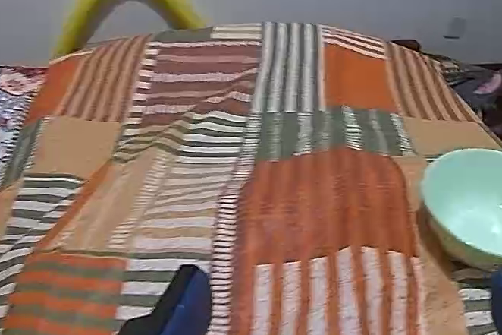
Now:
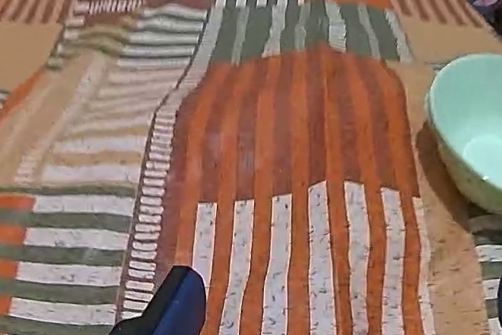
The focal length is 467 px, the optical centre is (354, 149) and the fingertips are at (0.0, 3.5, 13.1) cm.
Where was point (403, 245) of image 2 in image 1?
[405, 289]
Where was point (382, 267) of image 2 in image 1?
[391, 303]
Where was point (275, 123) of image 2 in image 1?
[311, 206]
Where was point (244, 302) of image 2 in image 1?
[295, 328]
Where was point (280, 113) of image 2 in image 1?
[314, 199]
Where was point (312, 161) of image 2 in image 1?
[339, 233]
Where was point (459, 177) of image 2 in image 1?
[446, 242]
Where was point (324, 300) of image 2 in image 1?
[350, 323]
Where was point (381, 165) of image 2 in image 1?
[389, 235]
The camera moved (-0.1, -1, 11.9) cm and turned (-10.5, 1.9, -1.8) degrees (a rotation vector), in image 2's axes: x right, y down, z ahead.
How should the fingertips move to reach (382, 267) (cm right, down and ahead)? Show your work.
Same point in image 1: (391, 303)
Lens distortion: too large to triangulate
Depth ≈ 25.5 cm
Right of the camera ≈ 1.6 cm
Down from the camera ≈ 6.6 cm
Offset = (right, down, depth) - fingertips = (1.6, 6.6, 25.5) - (0.0, 3.5, 13.1) = (1.6, 3.1, 12.4) cm
Between the fingers? no
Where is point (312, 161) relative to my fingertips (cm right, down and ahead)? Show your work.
Same point in image 1: (339, 233)
Lens distortion: small
Without the rotation = (339, 233) rotated by (10.5, -1.9, 1.8) degrees = (323, 146)
Parallax in y = 146 - 161 = -15 px
Pixels from centre = 146 - 149 = -3 px
Depth = (focal length × move down - pixels from centre × move ahead) / parallax = (467 × (-1) - (-3) × 11.9) / (-15) = (-467 - (-35.7)) / (-15) = -431.3 / (-15) = 28.8 cm
Right of the camera = (x - centre x) × depth / focal length = (312 - 354) × 28.8 / 467 = -2.6 cm
Down from the camera = (y - centre y) × depth / focal length = (161 - 149) × 28.8 / 467 = 0.7 cm
Offset = (right, down, depth) - fingertips = (-2.6, 0.7, 28.8) - (0.0, 3.5, 13.1) = (-2.6, -2.8, 15.7) cm
Between the fingers? no
